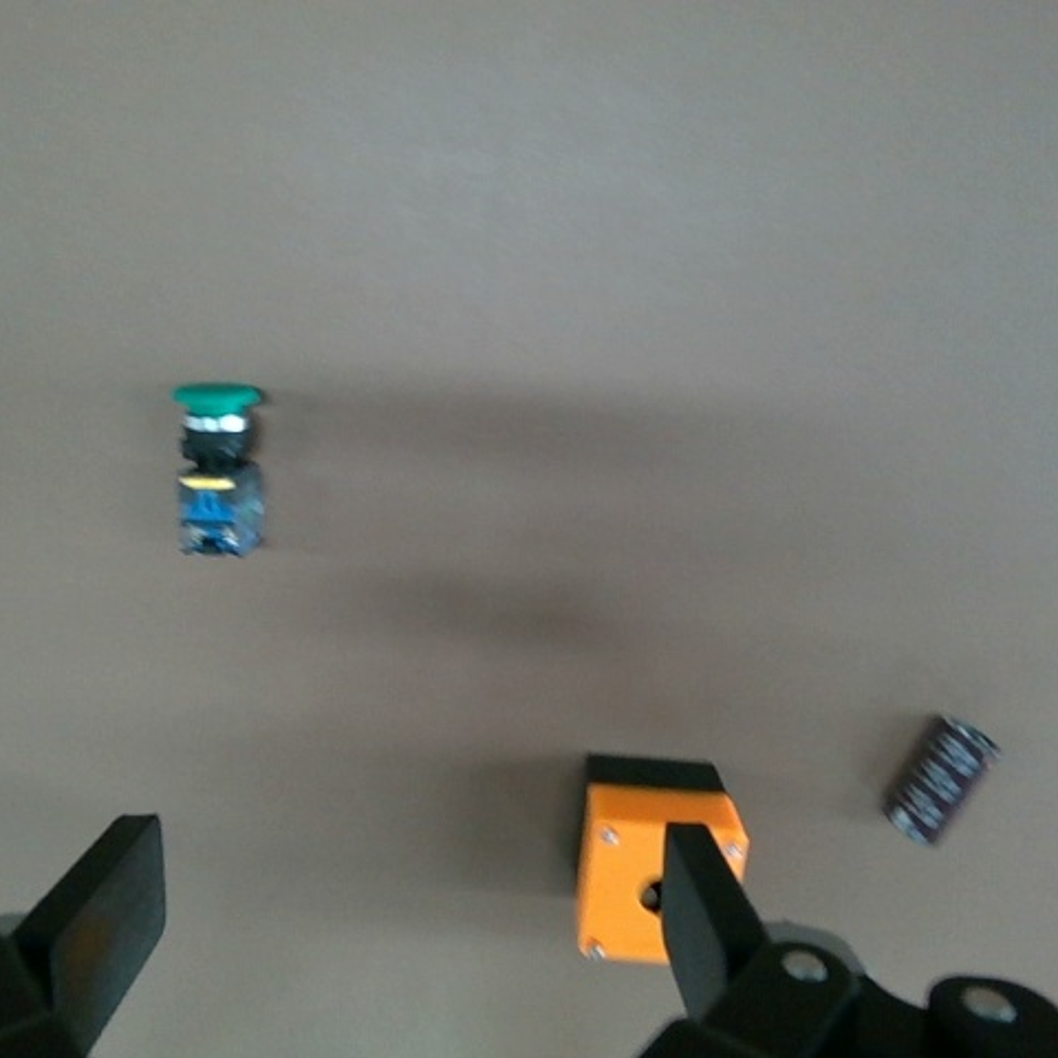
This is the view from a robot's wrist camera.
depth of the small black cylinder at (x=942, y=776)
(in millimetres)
431 millimetres.
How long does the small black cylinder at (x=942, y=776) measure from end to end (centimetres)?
6.5 centimetres.
